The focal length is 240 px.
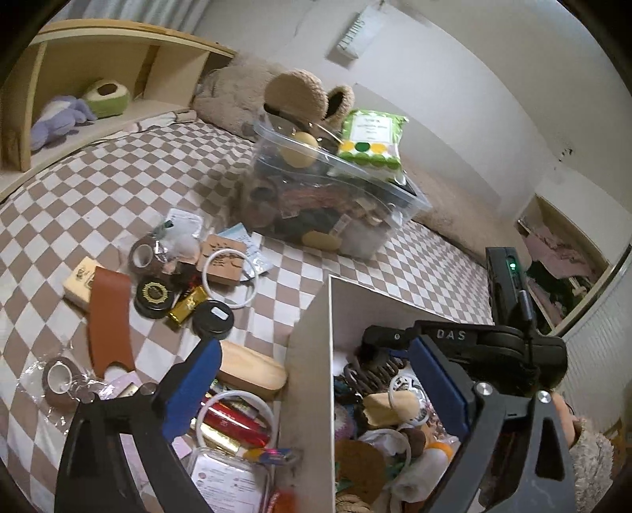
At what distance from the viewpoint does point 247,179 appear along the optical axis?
1.362 ft

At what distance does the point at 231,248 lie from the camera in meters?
0.343

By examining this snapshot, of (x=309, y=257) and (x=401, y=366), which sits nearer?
(x=401, y=366)

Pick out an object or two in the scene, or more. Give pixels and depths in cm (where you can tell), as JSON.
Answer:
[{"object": "white ring", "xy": [228, 276]}, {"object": "green packet", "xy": [371, 137], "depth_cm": 36.3}, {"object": "gold bar", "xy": [188, 306], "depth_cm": 25.5}, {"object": "wooden shelf", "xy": [98, 47]}, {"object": "plush bear", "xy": [245, 90], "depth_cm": 68.4}, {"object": "clear plastic bin", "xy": [323, 189]}]

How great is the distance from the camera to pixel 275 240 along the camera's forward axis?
0.471m

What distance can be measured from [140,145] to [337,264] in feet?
1.850

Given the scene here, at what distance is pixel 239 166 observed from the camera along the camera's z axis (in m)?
0.592

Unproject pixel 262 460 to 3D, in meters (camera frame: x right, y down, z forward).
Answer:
(-0.042, 0.156, 0.152)

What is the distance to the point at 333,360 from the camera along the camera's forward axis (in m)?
0.315

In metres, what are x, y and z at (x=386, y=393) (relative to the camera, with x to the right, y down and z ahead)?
(0.094, 0.157, 0.275)

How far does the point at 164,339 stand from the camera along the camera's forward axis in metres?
0.224

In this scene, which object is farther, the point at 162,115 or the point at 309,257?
the point at 162,115

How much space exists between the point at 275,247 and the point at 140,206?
10.39 inches

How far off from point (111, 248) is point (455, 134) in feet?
4.828

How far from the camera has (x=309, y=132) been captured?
0.348m

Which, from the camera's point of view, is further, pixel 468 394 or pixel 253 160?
pixel 253 160

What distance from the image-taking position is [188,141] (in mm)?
547

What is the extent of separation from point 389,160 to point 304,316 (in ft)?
0.905
